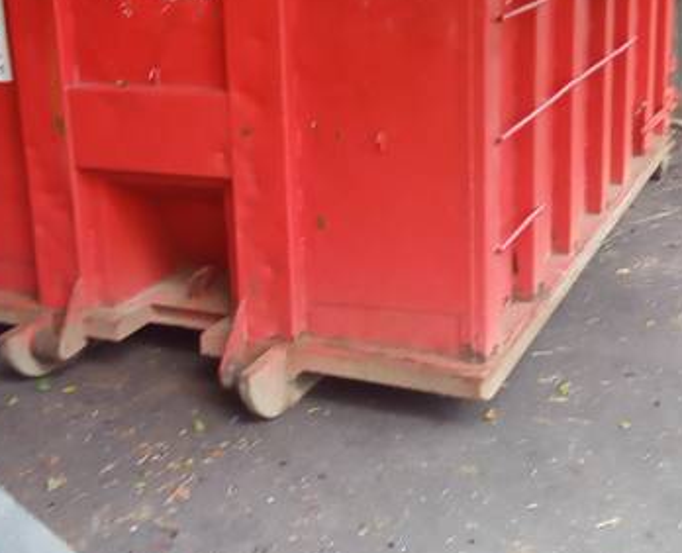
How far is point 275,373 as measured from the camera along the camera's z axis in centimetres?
490

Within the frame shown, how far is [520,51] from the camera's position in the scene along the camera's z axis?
16.4 ft

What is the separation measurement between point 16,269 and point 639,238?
13.1 ft

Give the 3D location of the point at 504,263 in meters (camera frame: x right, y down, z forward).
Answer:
(0.68, -0.05, 4.92)

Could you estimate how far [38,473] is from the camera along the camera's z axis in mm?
4670

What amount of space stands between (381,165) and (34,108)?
1.70 metres

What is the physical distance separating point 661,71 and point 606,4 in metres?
2.32

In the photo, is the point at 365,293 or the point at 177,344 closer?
the point at 365,293

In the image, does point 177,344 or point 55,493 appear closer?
point 55,493

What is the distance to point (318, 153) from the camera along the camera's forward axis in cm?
479

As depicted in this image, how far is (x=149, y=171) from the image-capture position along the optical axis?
5132 mm

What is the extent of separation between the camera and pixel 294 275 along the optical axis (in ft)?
16.2

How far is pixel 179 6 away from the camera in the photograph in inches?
192

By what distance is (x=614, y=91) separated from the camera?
22.7ft

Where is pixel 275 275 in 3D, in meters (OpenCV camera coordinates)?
(-0.28, 0.00, 4.97)

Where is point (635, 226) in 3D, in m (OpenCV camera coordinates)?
(1.96, -0.34, 7.90)

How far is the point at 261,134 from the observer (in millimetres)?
4808

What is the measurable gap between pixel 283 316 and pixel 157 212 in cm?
100

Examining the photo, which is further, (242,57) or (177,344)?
(177,344)

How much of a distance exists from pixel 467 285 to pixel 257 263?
935 mm

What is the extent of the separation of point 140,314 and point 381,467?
1503mm
